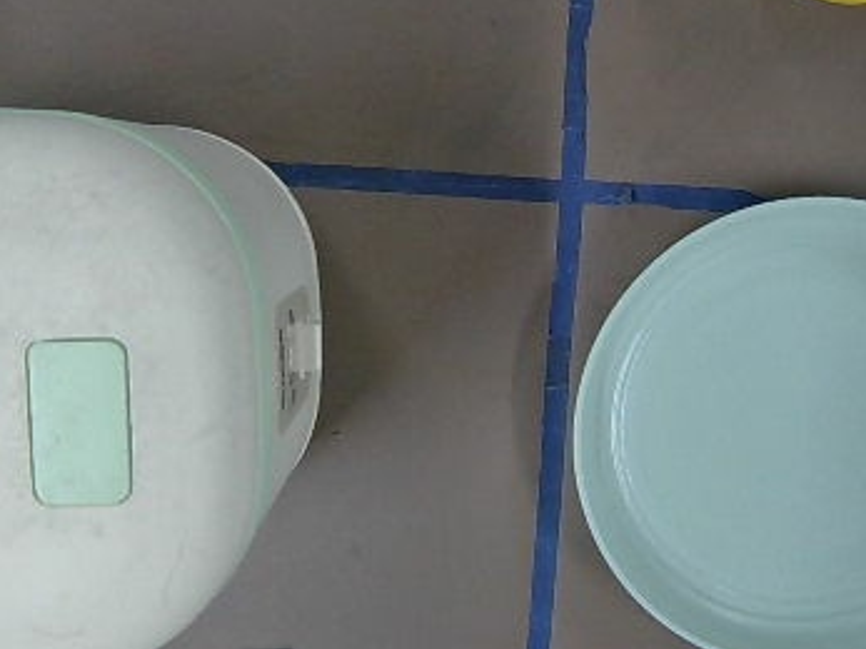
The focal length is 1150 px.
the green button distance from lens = 31 centimetres
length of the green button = 4 centimetres
